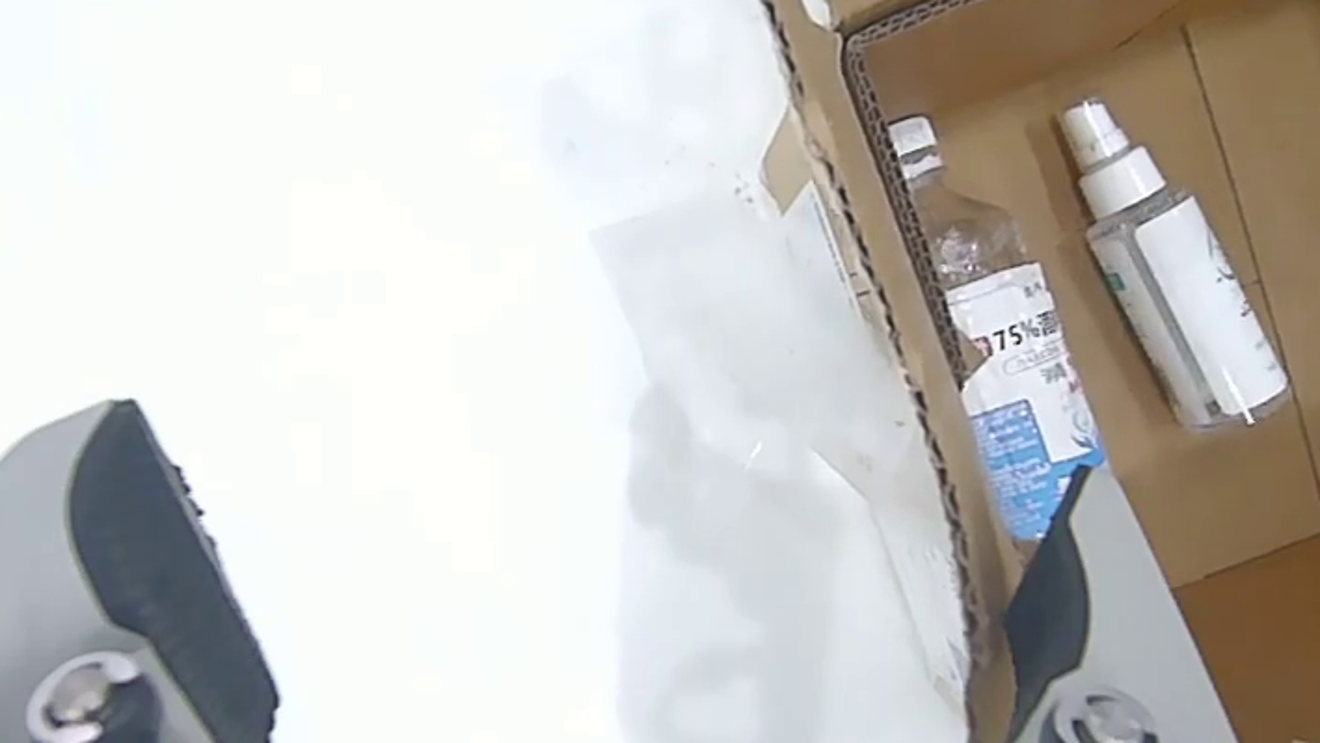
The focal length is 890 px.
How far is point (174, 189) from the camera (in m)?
0.39
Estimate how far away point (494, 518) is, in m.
0.39
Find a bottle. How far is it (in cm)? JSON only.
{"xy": [1166, 269], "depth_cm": 32.9}
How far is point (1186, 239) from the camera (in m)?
0.33
